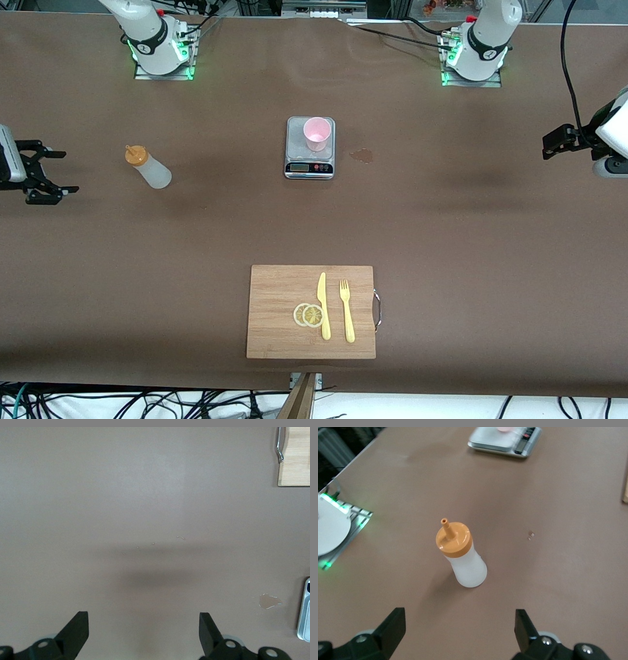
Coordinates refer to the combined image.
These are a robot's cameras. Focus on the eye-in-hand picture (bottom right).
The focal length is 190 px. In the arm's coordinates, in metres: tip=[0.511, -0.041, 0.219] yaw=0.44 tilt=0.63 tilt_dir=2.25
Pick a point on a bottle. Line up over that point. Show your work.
Bottle: pixel (461, 555)
Where the gripper would land: (488, 629)
Gap right in the image ~ -0.023 m
Gap up in the image ~ 0.097 m
Image right, in the arm's axes = (cos(yaw), sin(yaw)) = (cos(0.44), sin(0.44)) = (0.905, 0.426)
Image up, in the arm's axes = (-sin(yaw), cos(yaw)) = (-0.426, 0.905)
Move = gap right * image right + gap up * image up = -0.023 * (0.905, 0.426) + 0.097 * (-0.426, 0.905) = (-0.062, 0.078) m
Goal = tip + move = (0.511, -0.041) + (-0.062, 0.078) = (0.449, 0.037) m
Length of the move = sqrt((-0.062)**2 + 0.078**2) = 0.100 m
Lined up before moving (within 0.02 m)? 0.100 >= 0.02, so no
